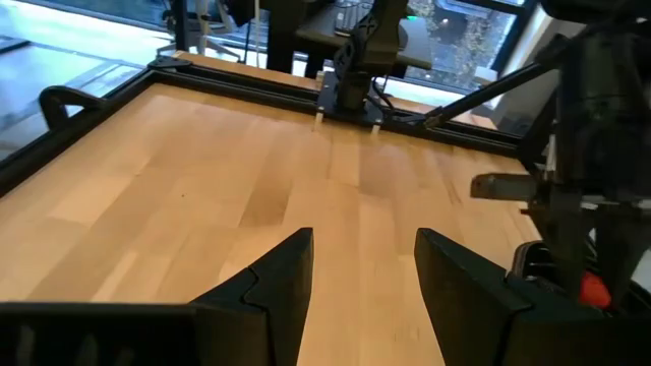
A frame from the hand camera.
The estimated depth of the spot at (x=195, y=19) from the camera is 86 inches.
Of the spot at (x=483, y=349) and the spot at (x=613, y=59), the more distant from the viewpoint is the spot at (x=613, y=59).
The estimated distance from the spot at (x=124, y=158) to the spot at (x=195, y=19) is 85 inches.
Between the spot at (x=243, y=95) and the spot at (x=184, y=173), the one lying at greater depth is the spot at (x=243, y=95).
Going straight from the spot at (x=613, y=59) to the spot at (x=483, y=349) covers 12 inches.
